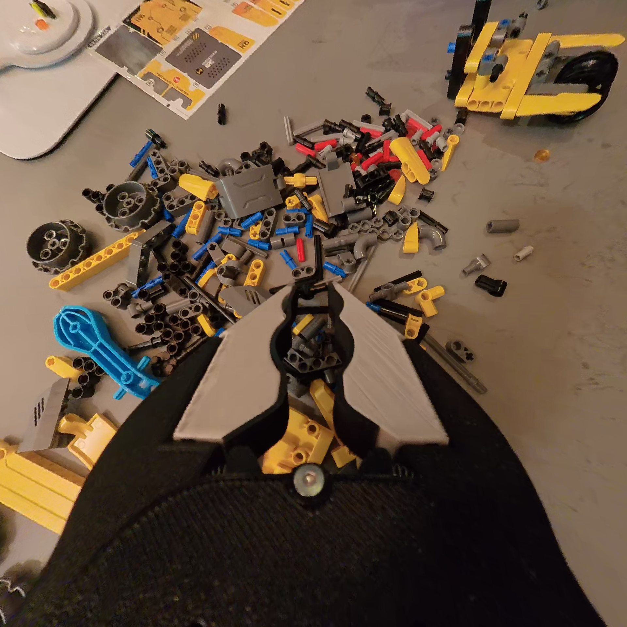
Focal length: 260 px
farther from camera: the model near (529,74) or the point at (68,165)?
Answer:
point at (68,165)
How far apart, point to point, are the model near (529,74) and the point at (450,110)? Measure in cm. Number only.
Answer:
4.6
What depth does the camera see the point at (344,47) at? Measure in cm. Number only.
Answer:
21.3
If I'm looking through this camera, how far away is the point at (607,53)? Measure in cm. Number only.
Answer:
15.7
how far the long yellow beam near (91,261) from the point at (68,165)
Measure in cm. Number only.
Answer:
9.6
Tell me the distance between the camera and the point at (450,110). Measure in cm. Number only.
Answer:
19.3
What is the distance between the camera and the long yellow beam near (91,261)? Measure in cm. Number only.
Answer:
17.7
